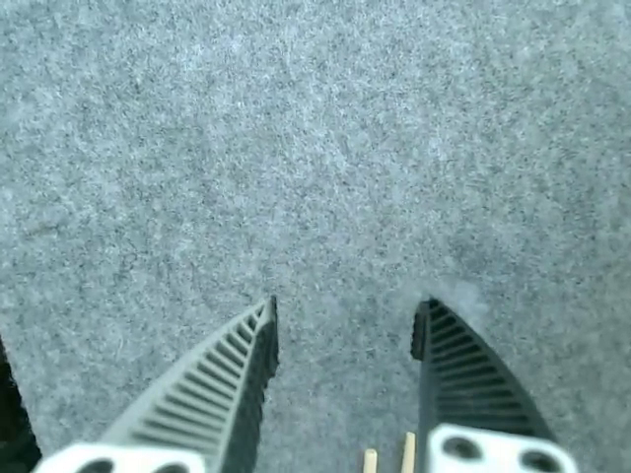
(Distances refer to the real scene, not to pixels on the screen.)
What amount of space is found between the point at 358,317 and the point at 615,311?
12.0 centimetres

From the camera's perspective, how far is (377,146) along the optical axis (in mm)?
191

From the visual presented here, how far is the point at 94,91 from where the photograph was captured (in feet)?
0.591

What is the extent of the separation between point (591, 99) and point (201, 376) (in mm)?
200

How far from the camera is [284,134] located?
18.8 cm

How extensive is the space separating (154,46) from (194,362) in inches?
5.39

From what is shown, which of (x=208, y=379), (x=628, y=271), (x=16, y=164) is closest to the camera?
(x=208, y=379)

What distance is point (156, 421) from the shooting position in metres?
0.085

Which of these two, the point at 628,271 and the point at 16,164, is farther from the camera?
the point at 628,271

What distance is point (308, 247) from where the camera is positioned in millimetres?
192

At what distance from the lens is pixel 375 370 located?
199mm

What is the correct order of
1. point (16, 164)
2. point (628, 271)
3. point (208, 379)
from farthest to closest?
1. point (628, 271)
2. point (16, 164)
3. point (208, 379)

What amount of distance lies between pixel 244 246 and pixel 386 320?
71 millimetres

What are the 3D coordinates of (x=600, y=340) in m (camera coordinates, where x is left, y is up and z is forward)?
(-0.133, -0.048, 0.206)

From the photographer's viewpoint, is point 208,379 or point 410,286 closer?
point 208,379

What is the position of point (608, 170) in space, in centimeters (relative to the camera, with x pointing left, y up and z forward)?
(-13.3, 3.0, 20.0)

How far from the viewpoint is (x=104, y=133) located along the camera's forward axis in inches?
7.16

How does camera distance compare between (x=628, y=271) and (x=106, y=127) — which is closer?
(x=106, y=127)

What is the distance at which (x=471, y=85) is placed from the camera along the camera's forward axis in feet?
0.633

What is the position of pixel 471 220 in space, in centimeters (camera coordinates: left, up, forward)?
(-7.0, 0.8, 19.7)

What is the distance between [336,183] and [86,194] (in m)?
0.103

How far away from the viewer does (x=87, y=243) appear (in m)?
0.184

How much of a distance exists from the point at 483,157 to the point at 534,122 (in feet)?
0.090
